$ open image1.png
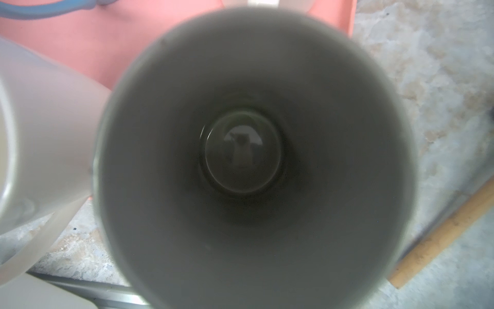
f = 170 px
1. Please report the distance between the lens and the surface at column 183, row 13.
15.1 cm
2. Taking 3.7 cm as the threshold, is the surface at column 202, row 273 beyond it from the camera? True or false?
True
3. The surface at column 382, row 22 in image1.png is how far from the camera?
14.8 cm
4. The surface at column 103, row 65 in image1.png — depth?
15.8 cm
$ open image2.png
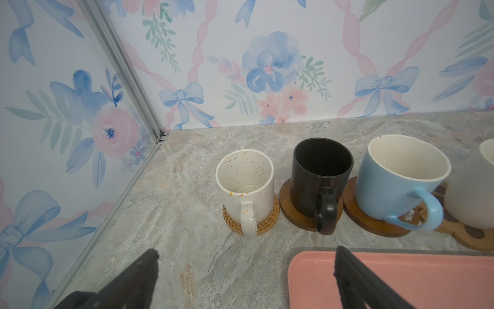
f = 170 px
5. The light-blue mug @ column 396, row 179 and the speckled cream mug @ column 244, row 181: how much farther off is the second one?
13.2 cm
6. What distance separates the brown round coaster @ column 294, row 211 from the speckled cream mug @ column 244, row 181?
10.3 cm
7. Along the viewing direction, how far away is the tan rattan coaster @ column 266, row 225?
29.6 cm
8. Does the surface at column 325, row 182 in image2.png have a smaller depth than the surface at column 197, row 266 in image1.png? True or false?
False
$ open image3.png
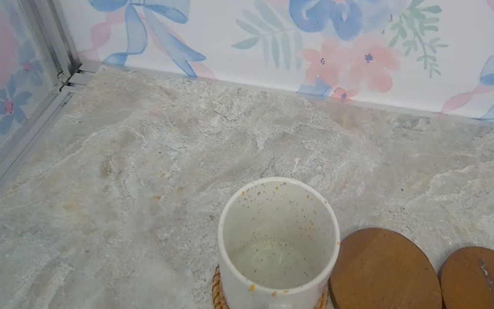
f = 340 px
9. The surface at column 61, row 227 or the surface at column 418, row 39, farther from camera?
The surface at column 418, row 39
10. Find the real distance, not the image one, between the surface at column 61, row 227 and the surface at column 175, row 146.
13.7 cm
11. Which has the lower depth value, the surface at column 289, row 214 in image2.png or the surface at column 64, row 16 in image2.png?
The surface at column 289, row 214 in image2.png
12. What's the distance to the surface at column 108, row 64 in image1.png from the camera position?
15.7 cm
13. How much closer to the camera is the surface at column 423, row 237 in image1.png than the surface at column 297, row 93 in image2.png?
33.1 cm
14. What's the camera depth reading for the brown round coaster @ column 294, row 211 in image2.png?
30.1 cm
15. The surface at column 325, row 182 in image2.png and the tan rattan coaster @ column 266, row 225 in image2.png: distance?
12.2 cm
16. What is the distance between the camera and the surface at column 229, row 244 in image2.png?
28.8 cm
